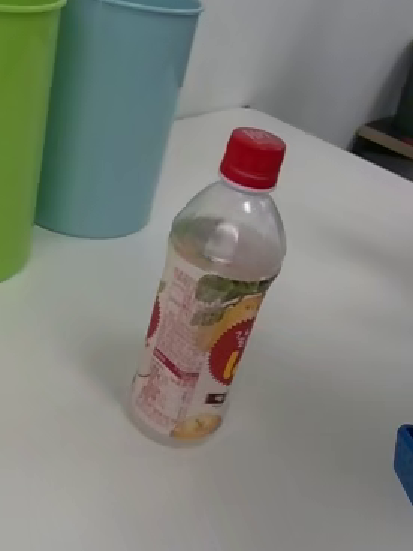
### Is the spot at (x=216, y=27) located more distant from the camera compared to the blue bin at (x=111, y=99)?
yes

### What distance separates the blue bin at (x=111, y=99) from the spot at (x=27, y=385)? A rough figure will do.
0.25 metres

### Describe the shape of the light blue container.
It is a tall, round tub that narrows toward the bottom.

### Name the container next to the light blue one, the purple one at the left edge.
It's a bin, but green, not purple.

### how far away is the spot at (x=341, y=259) from the camera in this shot
A rough figure will do.
0.68 metres

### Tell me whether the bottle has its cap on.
Yes, the bottle has its cap on.

